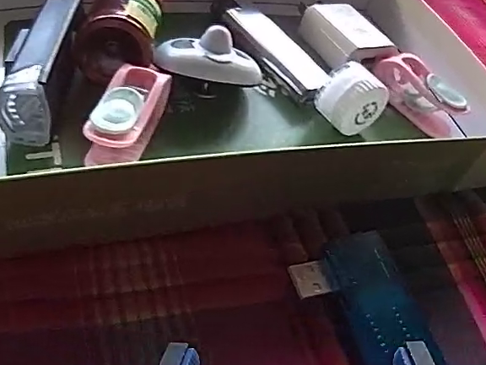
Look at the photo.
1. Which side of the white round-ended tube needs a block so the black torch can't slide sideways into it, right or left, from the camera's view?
left
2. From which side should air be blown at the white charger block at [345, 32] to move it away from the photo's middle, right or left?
left
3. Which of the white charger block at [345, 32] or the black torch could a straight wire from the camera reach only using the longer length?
the white charger block
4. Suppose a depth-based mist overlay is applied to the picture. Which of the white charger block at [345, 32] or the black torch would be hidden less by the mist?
the black torch
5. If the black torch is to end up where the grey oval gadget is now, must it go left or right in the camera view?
right
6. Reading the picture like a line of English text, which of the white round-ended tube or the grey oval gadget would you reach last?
the white round-ended tube
